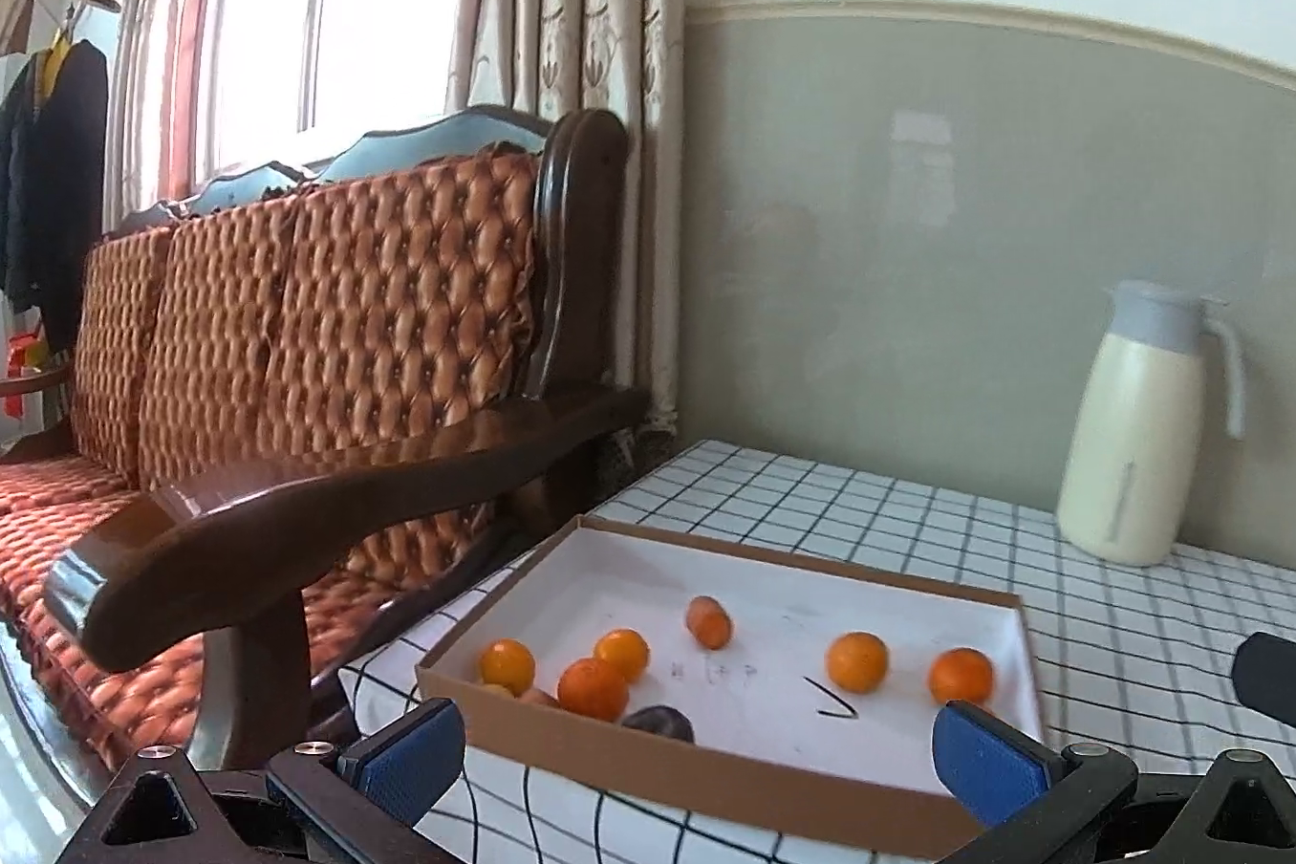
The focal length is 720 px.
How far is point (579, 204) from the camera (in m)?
0.712
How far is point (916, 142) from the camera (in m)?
0.680
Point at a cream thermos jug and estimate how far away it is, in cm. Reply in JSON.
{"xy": [1134, 448], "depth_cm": 57.3}
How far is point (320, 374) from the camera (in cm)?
83.9
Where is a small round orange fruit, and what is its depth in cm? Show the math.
Pixel: (857, 656)
Edge pixels: (825, 662), (888, 662)
Apparent size = 888 - 825 = 63 px
Actual size: about 3.9 cm
Distance from the camera = focal length * actual size / apparent size = 720 * 3.9 / 63 = 44.6 cm
